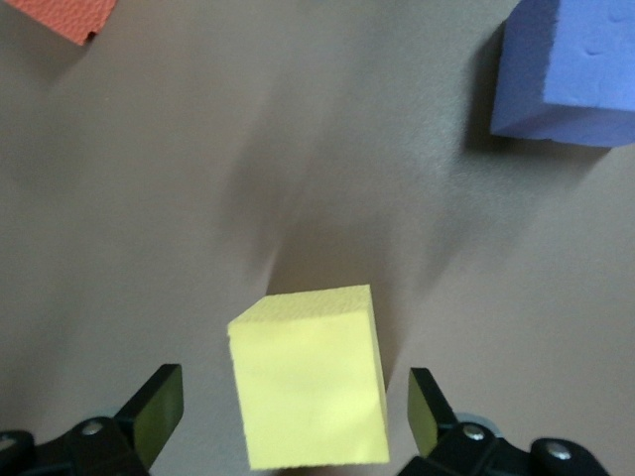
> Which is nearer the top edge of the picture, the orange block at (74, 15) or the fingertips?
The orange block at (74, 15) is closer to the top edge than the fingertips.
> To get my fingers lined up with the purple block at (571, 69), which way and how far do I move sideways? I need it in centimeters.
10.0 centimeters right to line up with the purple block at (571, 69).
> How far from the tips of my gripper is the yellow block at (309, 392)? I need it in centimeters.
0.8 centimeters away.
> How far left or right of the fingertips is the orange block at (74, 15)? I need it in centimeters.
12.0 centimeters left to line up with the orange block at (74, 15).
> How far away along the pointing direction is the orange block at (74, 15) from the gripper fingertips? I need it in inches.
Something like 2.1 inches.
